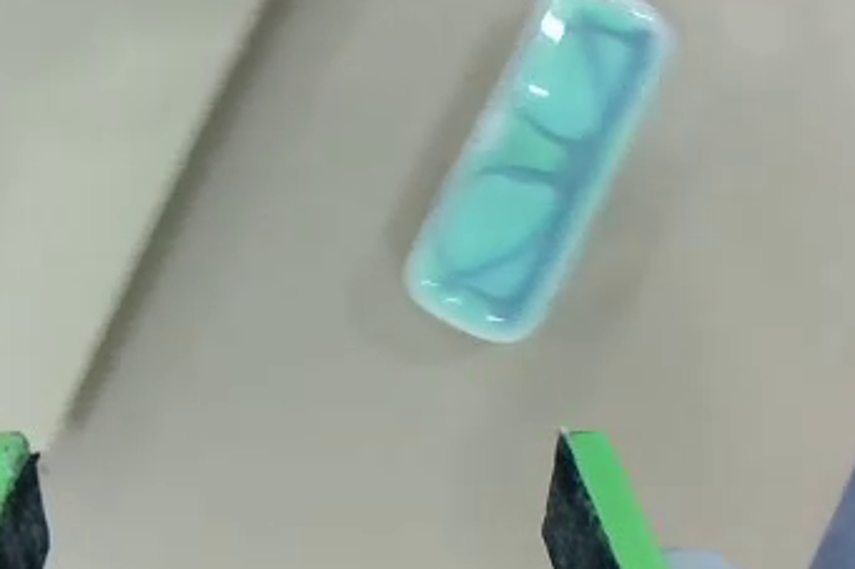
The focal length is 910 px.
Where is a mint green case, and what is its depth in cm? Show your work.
Location: (492, 256)
Opposite edges: (478, 126), (605, 190)
Size in pixels = √((605 − 478)² + (190 − 126)²) = 142 px
Physical size ≈ 5.9 cm
Depth = focal length × physical size ÷ size in pixels = 910 × 5.9 ÷ 142 = 37.8 cm
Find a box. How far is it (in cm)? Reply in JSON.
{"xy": [78, 16], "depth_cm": 33.1}
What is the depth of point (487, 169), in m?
0.364
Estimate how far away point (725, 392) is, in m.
0.386
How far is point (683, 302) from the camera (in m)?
0.388
